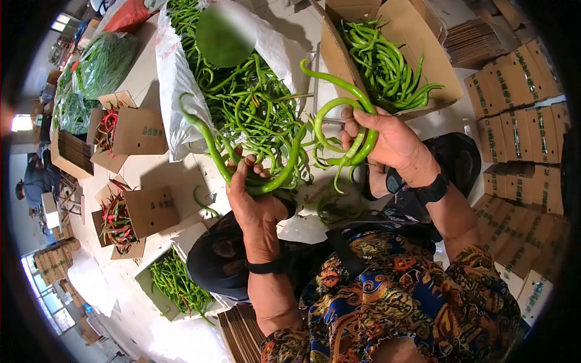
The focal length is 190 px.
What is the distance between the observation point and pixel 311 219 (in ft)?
2.335

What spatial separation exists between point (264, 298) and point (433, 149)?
1.493 ft

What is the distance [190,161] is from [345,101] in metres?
0.754

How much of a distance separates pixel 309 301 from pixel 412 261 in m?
0.237

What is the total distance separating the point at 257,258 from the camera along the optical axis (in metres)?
0.294

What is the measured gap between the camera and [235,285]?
29.0 cm

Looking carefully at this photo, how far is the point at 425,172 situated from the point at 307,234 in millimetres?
474

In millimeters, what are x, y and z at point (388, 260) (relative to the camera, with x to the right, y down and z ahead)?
(178, 157, 287)

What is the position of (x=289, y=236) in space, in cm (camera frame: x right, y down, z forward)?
(-1.1, 21.4, 63.7)

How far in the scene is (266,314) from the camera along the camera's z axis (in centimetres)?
28.2

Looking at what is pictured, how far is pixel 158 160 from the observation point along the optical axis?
2.509 ft

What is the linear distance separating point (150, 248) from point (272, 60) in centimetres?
125.4

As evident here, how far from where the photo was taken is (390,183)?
20.66 inches

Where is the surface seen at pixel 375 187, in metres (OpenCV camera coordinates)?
(0.290, 0.041, 0.603)

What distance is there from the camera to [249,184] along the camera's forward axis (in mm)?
307

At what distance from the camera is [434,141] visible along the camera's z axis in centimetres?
34.3

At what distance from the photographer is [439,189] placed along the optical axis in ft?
0.735
